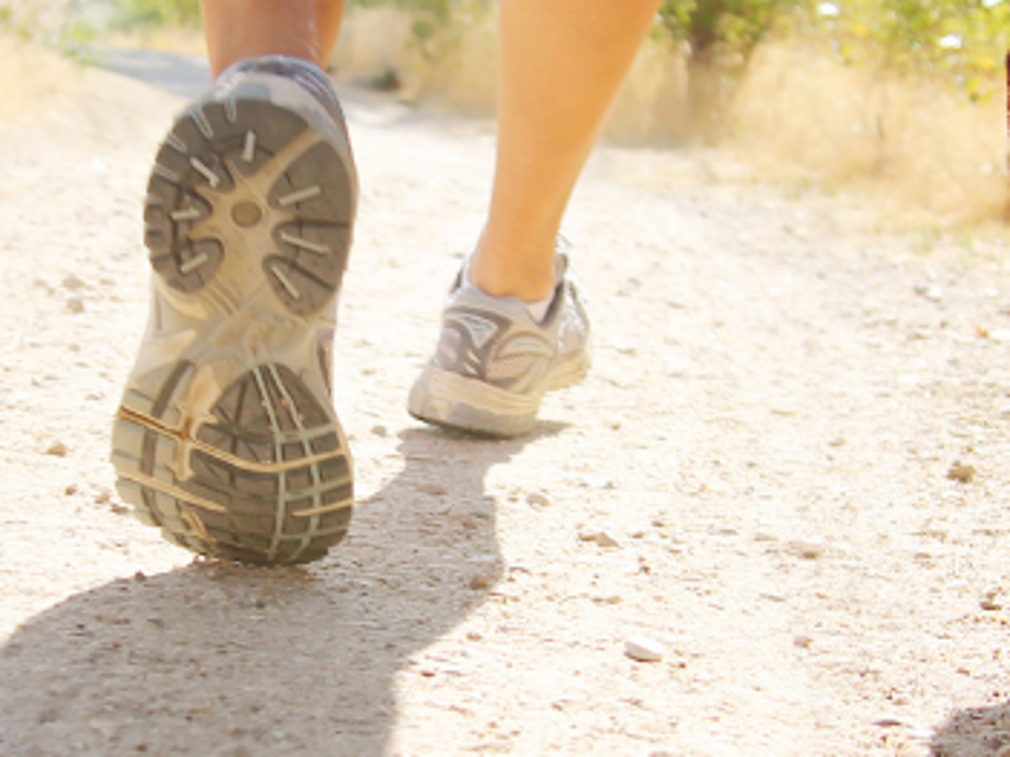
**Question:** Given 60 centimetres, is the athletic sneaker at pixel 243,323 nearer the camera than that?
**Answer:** Nope.

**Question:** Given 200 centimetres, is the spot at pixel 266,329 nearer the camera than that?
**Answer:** Yep.

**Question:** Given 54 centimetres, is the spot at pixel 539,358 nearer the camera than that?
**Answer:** Nope.

